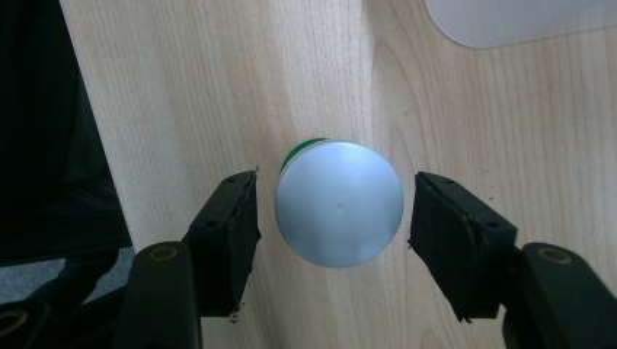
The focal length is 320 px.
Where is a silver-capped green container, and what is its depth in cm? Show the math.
Position in the image: (338, 202)
Edge pixels: (275, 204), (402, 204)
Size in pixels = 402 − 275 = 127 px
Real size ≈ 3.8 cm
Distance = focal length × real size / size in pixels = 320 × 3.8 / 127 = 9.6 cm
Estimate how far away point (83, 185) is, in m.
0.260
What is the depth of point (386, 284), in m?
0.158
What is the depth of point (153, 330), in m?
0.049
